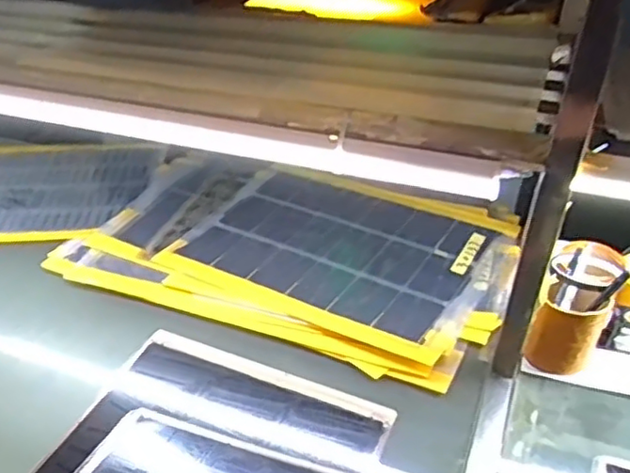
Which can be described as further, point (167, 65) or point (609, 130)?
point (167, 65)

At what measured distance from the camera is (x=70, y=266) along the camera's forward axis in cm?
103.2

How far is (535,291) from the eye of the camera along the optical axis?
2.606ft

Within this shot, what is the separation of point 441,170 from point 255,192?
0.585 meters

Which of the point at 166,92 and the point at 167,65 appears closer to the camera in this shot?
the point at 166,92

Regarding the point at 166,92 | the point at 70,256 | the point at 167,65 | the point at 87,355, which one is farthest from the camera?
the point at 87,355

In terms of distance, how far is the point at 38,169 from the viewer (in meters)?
1.350

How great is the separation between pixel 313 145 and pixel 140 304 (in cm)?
39.6

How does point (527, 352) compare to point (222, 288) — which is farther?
point (222, 288)

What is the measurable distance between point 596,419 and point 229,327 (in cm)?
49.6

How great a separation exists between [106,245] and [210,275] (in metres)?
0.216

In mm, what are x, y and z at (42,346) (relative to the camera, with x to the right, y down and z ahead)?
(-544, 218, 1224)

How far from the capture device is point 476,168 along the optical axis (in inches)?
28.59

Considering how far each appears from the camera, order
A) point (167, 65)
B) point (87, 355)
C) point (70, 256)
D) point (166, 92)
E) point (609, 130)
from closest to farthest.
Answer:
point (609, 130), point (166, 92), point (167, 65), point (70, 256), point (87, 355)

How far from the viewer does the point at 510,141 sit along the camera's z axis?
0.701 metres

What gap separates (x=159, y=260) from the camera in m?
1.047

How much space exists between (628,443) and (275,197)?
2.320 feet

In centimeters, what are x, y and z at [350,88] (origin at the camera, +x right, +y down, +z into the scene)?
(4.0, -17.9, 83.0)

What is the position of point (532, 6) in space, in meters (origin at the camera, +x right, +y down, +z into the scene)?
(0.712, -0.756, 2.347)

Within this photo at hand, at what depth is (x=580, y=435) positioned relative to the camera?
0.796 metres

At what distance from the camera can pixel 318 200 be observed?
1.217 m

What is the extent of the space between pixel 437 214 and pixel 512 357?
1.211 feet

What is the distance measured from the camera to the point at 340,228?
114.9 cm
